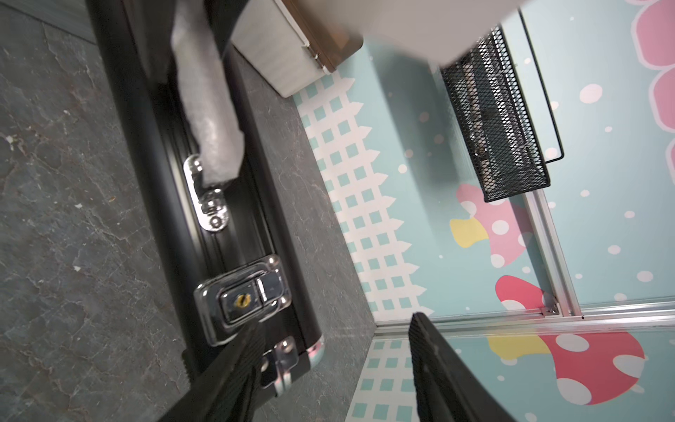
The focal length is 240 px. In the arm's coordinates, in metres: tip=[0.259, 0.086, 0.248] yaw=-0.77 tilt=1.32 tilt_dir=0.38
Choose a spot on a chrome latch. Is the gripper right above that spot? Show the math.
Chrome latch: pixel (209, 204)
Where the gripper would land: (94, 360)
Error right in the image ≈ -0.047 m (measured parallel to the ground, though from here the point appears right of the landing spot)
Error up in the image ≈ 0.050 m
Image right, in the arm's axes = (cos(yaw), sin(yaw)) = (cos(-0.77), sin(-0.77)) = (0.718, -0.696)
Image up, in the arm's axes = (-sin(yaw), cos(yaw)) = (0.696, 0.718)
Move = error right · image right + error up · image up = -0.047 · (0.718, -0.696) + 0.050 · (0.696, 0.718) = (0.001, 0.069) m
Goal = tip + move = (0.259, 0.086) + (0.001, 0.069) = (0.260, 0.155) m
Distance to move = √(0.001² + 0.069²) = 0.069 m
Lined up (within 0.02 m)? 0.069 ≥ 0.02, so no
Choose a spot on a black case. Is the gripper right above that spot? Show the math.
Black case: pixel (200, 254)
Where the gripper would land: (94, 360)
Error right in the image ≈ -0.040 m (measured parallel to the ground, though from here the point appears right of the landing spot)
Error up in the image ≈ 0.031 m
Image right, in the arm's axes = (cos(yaw), sin(yaw)) = (cos(-0.77), sin(-0.77)) = (0.718, -0.696)
Image up, in the arm's axes = (-sin(yaw), cos(yaw)) = (0.696, 0.718)
Move = error right · image right + error up · image up = -0.040 · (0.718, -0.696) + 0.031 · (0.696, 0.718) = (-0.007, 0.050) m
Goal = tip + move = (0.259, 0.086) + (-0.007, 0.050) = (0.252, 0.136) m
Distance to move = √((-0.007)² + 0.050²) = 0.050 m
Lined up (within 0.02 m)? 0.050 ≥ 0.02, so no
